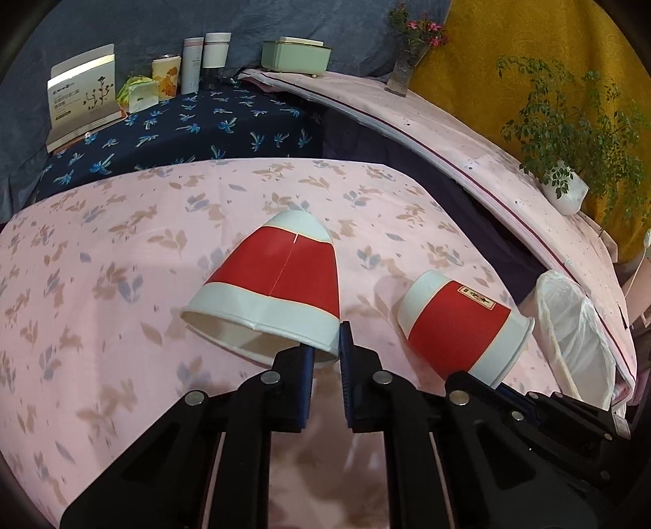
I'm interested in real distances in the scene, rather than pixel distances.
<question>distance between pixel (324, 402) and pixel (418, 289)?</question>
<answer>93 mm</answer>
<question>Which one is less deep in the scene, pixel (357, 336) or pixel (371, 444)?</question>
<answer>Pixel (371, 444)</answer>
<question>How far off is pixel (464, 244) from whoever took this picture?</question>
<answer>256 mm</answer>
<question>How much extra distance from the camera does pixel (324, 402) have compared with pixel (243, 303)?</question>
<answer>21 mm</answer>
